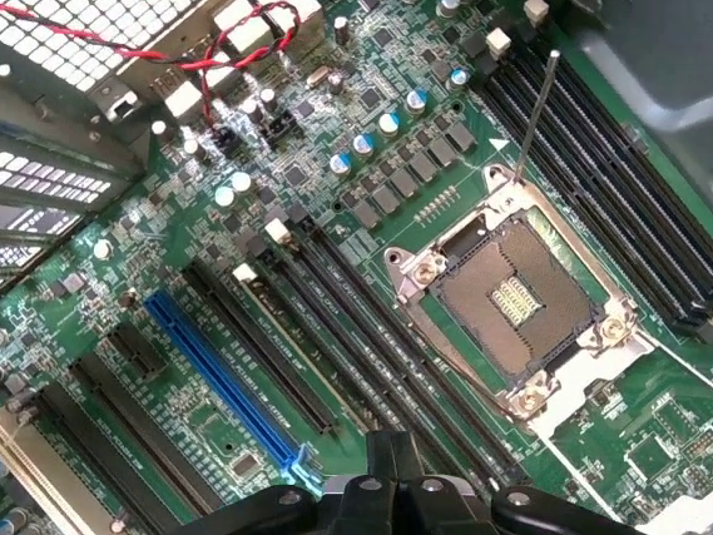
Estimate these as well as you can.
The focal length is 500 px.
[request] Give the range difference of the square silver processor socket near (518, 298) relative to the surface at (84, 51). (Unit: cm) Round it. Use a full sentence.
[reply] Depth-wise, the square silver processor socket near (518, 298) exceeds the surface at (84, 51) by 6 centimeters.
[request] Please estimate how far the square silver processor socket near (518, 298) lies from the surface at (290, 399). (Unit: cm) Round it. Use a full sentence.
[reply] Between the square silver processor socket near (518, 298) and the surface at (290, 399), the distance is 11 centimeters.
[request] Quick one: depth of the surface at (10, 295) (cm)? Round it. Use a full sentence.
[reply] Along the camera's viewing axis, the surface at (10, 295) is 21 centimeters out.
[request] I'm checking: the surface at (312, 168) further than 39 centimeters from the camera?
[reply] No.
[request] What depth would a depth sensor at the camera report for the surface at (74, 343) (cm)? Round it. Use a full sentence.
[reply] Judging by eye, the surface at (74, 343) is 21 centimeters from the camera.
